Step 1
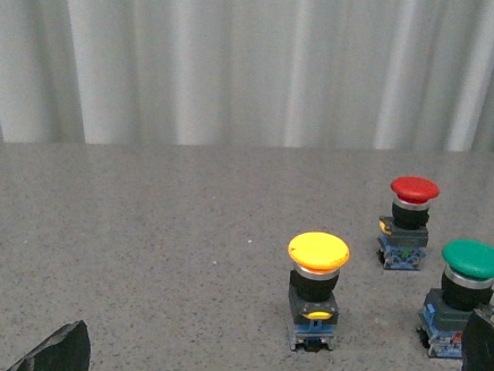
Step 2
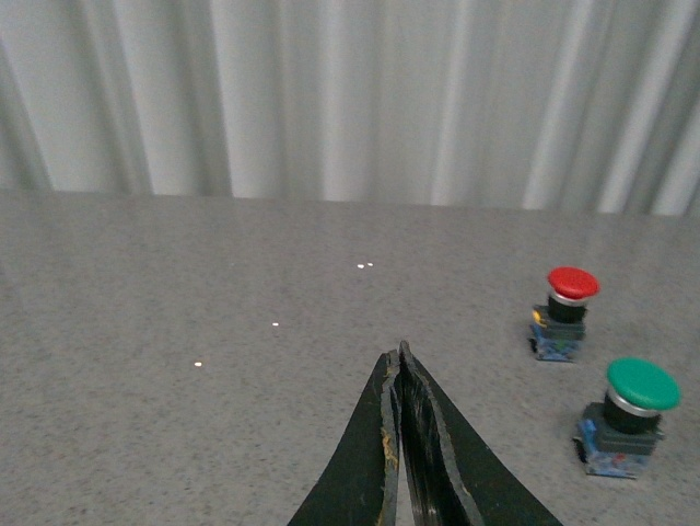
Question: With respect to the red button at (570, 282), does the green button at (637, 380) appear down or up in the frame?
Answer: down

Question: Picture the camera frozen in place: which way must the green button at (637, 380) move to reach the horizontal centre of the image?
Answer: left

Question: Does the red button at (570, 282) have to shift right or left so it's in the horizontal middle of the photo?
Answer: left

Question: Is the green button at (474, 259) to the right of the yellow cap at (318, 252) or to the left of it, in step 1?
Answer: right

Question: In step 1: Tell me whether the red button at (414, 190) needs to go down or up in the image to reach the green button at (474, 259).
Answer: down

